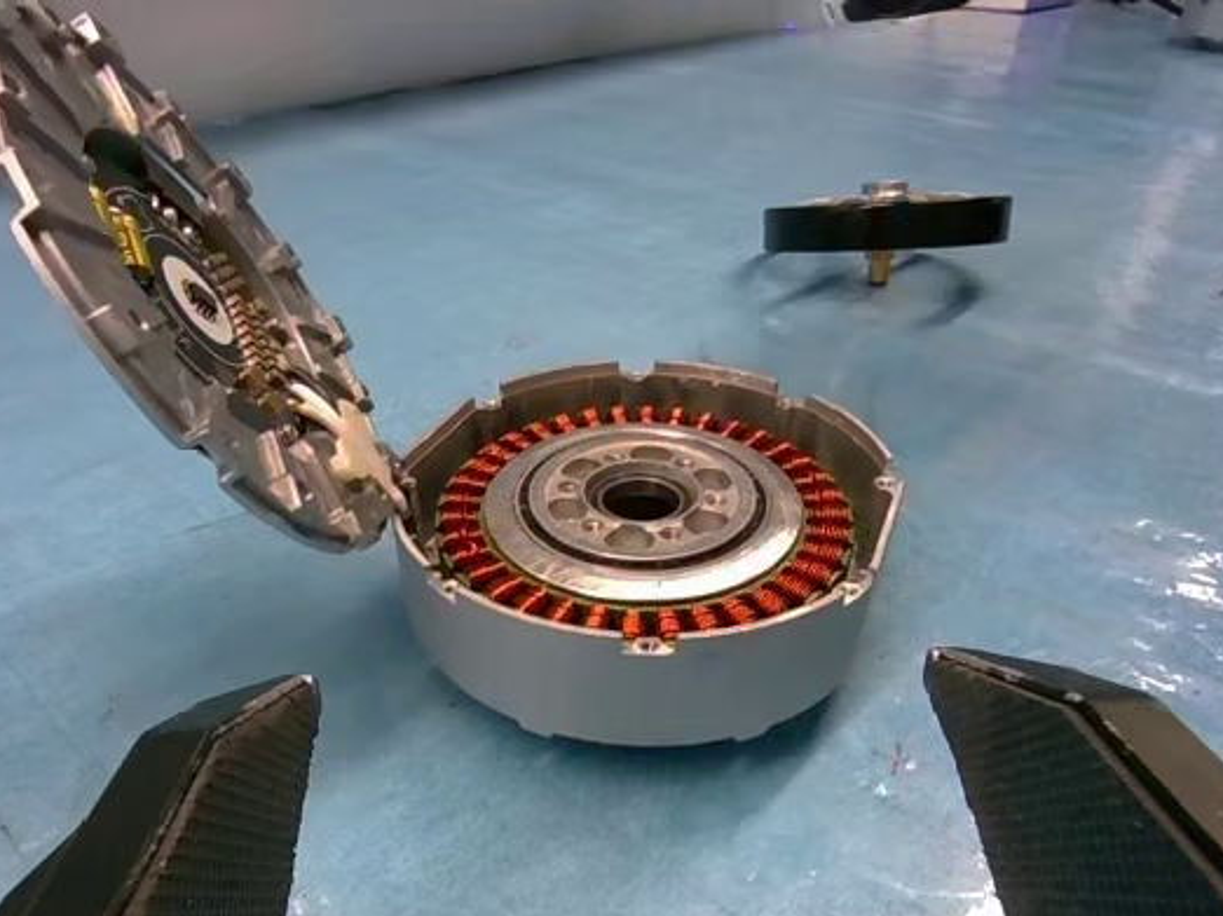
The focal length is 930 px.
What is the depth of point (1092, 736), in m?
0.08
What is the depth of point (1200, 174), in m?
0.40
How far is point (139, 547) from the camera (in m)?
0.21
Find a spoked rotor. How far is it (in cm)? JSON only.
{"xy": [889, 221], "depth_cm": 30.3}
